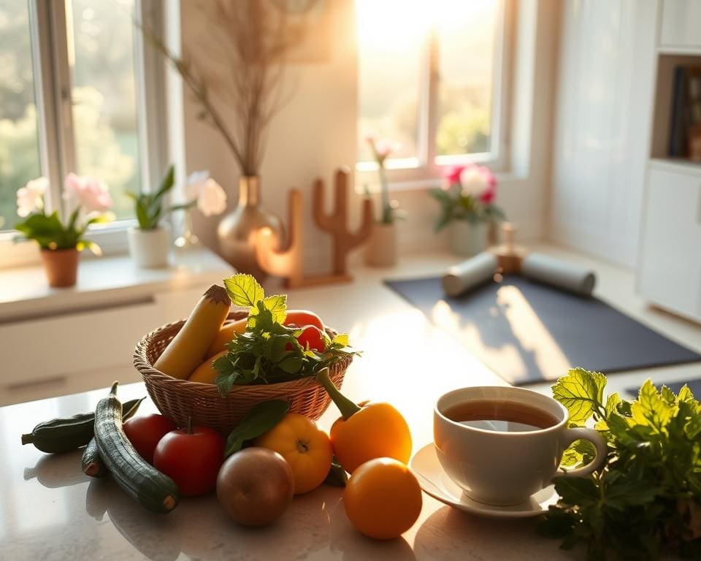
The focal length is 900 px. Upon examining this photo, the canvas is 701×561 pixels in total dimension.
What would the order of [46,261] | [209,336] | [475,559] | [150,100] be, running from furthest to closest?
[150,100]
[46,261]
[209,336]
[475,559]

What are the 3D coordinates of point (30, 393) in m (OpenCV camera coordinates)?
(-0.94, 0.33, 2.63)

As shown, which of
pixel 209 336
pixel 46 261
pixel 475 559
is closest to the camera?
pixel 475 559

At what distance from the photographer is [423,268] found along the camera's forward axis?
3539mm

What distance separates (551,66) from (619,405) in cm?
310

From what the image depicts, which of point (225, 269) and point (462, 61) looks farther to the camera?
point (462, 61)

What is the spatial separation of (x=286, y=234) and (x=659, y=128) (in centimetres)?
137

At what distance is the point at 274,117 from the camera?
130 inches

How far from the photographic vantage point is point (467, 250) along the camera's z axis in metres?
3.72

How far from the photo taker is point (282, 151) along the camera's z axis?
3354 mm

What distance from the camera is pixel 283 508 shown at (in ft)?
3.10

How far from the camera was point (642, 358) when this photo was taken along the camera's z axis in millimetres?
2594

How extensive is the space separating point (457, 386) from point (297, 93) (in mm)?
2015

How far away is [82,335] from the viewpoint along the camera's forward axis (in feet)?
8.78

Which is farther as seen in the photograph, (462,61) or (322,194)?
(462,61)

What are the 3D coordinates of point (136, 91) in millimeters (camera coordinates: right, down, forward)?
(-758, -670, 3191)

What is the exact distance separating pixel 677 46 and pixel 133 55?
1.83 meters

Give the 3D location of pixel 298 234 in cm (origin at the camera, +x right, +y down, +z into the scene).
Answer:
(-19, -16, 319)

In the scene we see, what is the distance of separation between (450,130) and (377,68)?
1.47 ft

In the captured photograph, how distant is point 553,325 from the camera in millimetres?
2857

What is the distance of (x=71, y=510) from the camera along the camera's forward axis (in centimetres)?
100

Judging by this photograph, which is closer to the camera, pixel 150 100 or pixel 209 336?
pixel 209 336

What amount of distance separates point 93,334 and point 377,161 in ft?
4.47
